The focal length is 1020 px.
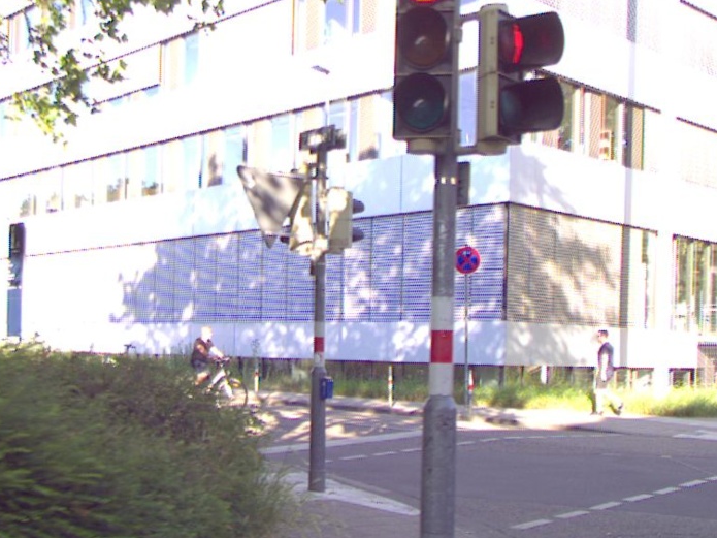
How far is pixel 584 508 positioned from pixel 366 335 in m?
22.1

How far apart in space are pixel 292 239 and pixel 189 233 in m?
28.2

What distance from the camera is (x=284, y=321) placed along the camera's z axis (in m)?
34.1

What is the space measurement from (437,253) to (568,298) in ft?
13.1

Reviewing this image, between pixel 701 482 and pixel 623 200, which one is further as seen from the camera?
pixel 623 200

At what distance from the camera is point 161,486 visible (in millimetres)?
5020

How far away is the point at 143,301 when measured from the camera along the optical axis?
39766 millimetres

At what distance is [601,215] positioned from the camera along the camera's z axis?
32007 millimetres

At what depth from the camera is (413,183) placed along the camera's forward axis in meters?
30.6

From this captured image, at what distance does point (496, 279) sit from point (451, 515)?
19.9 meters

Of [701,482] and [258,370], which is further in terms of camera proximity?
[258,370]

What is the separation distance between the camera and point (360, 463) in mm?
12470

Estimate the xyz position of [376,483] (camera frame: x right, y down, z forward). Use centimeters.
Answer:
(18, 221, 1092)

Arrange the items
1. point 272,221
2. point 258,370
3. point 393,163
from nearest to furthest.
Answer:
point 272,221, point 258,370, point 393,163

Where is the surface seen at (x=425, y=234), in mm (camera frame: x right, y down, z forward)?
(1879, -931, 30377)

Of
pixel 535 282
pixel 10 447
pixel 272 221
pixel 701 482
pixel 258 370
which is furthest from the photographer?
pixel 535 282

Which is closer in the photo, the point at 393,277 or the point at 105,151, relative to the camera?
the point at 393,277

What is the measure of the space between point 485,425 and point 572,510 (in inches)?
333

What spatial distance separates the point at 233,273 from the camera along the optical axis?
3616 centimetres

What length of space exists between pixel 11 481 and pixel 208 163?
34.6 meters

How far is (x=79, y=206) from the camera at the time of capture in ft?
141

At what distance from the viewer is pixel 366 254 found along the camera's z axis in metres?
31.9

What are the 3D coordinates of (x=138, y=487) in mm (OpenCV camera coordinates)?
(-1060, 1012, 4798)
